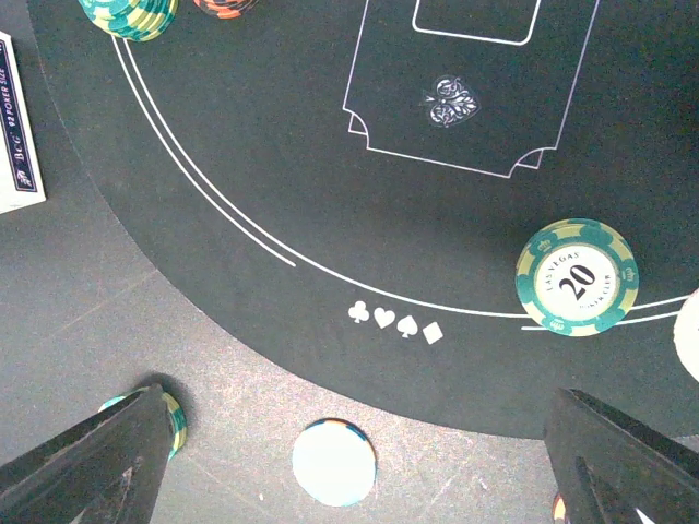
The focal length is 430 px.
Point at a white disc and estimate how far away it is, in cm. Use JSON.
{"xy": [333, 459], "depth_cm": 19.5}
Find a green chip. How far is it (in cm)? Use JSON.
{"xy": [576, 283], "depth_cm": 15.1}
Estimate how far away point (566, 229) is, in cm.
15.1
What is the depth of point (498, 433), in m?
0.176
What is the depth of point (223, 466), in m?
0.213
